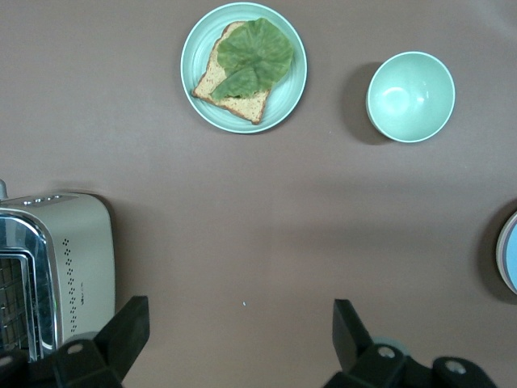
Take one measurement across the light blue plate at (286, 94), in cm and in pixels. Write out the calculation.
Actual size: about 19.8 cm
Edges: (181, 67), (306, 67)
Apparent size = 306 - 181 = 125 px
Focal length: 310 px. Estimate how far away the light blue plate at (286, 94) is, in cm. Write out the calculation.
Distance = focal length * actual size / apparent size = 310 * 19.8 / 125 = 49.1 cm
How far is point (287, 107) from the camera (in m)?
0.51
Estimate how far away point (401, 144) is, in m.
0.54
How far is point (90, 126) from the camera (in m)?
0.52
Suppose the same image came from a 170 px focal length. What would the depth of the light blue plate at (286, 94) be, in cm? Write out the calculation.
Distance = focal length * actual size / apparent size = 170 * 19.8 / 125 = 26.9 cm
